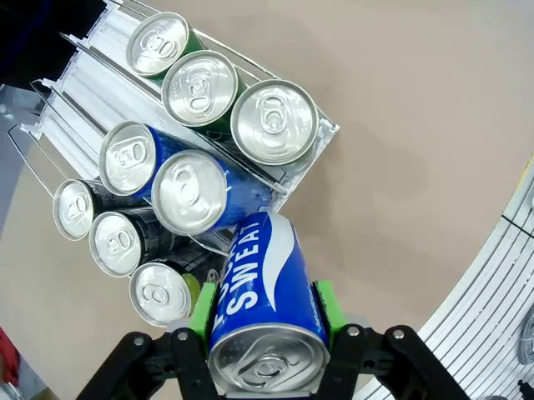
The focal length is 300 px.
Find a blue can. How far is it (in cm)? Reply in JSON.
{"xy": [263, 292], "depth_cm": 11.8}
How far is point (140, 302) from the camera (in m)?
0.210
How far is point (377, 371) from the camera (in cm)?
9.8
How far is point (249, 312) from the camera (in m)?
0.107
